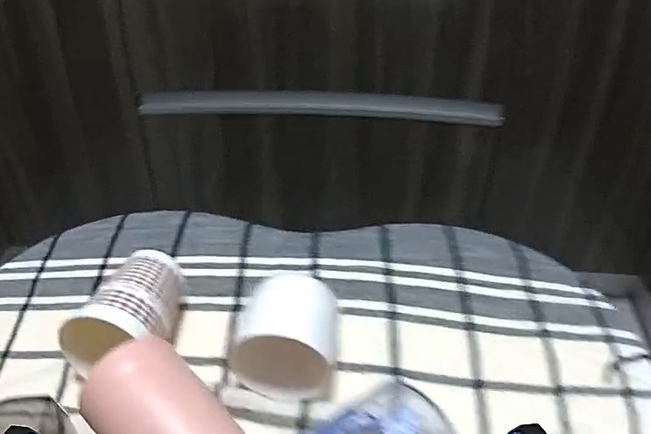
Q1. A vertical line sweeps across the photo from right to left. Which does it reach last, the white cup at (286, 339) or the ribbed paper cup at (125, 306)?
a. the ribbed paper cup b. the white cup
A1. a. the ribbed paper cup

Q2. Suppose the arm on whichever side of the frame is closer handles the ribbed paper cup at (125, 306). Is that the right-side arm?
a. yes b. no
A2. b. no

